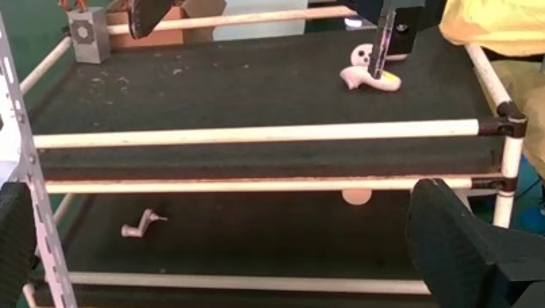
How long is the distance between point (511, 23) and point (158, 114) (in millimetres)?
832

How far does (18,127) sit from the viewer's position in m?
0.63

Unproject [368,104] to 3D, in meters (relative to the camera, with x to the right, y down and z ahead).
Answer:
(0.220, -0.116, 1.451)

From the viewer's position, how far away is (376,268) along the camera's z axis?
4.991 ft

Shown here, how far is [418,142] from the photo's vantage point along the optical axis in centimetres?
120.9

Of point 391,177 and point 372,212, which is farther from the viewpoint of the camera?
point 372,212

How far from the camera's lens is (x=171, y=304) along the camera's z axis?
1.42 meters

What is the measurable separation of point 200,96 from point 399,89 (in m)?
0.49

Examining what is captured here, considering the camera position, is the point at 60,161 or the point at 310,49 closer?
the point at 60,161

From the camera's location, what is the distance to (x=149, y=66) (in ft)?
5.46

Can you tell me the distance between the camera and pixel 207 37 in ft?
6.32

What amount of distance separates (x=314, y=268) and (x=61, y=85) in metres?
0.85

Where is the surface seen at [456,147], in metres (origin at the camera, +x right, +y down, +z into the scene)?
(0.349, -0.011, 1.206)

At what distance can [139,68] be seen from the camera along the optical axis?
5.429 ft

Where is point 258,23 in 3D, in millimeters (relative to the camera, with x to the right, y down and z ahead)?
(-55, -453, 2074)

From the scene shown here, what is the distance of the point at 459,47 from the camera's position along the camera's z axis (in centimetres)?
176.1

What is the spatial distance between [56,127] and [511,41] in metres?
1.09

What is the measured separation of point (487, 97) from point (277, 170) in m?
0.57

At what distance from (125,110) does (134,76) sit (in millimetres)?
223

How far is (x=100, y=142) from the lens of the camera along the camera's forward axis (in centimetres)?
117.0
